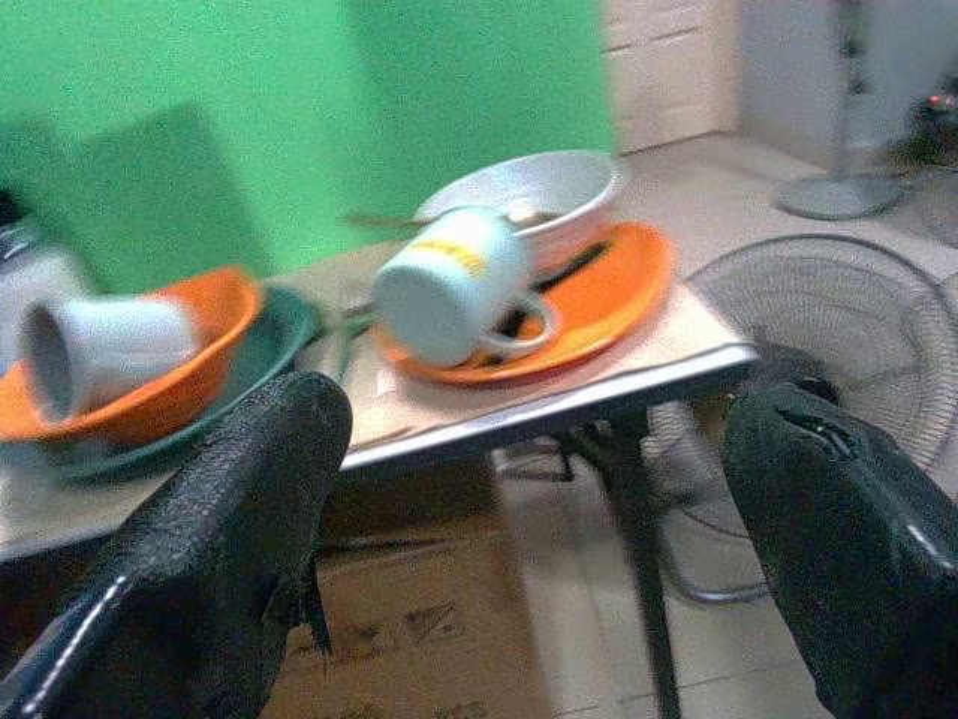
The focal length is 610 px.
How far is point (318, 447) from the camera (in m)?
0.086
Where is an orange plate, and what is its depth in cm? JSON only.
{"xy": [225, 300], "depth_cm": 46.3}
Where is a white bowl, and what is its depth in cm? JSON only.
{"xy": [577, 186], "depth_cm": 49.2}
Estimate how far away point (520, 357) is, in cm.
37.3
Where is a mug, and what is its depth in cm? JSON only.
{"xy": [460, 276], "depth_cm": 34.2}
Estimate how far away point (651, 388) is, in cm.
34.0
